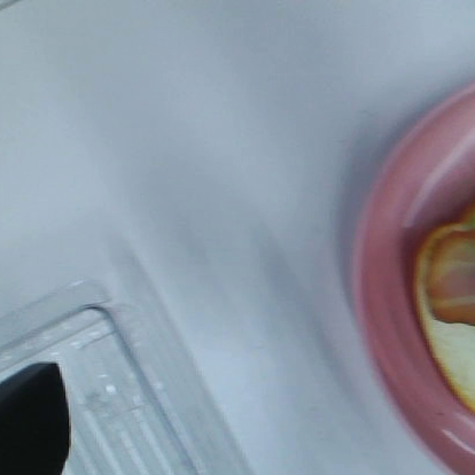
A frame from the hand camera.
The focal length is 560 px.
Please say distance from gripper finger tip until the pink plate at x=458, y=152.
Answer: 7.7 inches
